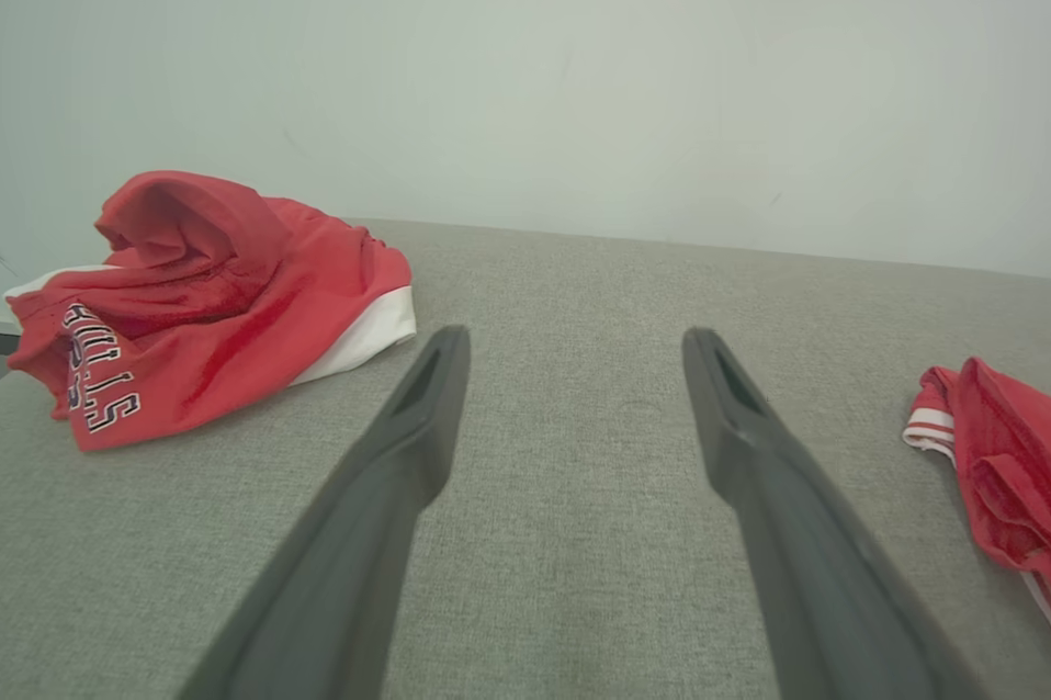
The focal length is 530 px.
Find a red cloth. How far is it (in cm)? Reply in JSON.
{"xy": [164, 339], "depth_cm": 24.3}
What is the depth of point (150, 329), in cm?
25.2
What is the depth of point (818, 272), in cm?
43.6
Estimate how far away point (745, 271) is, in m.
0.424
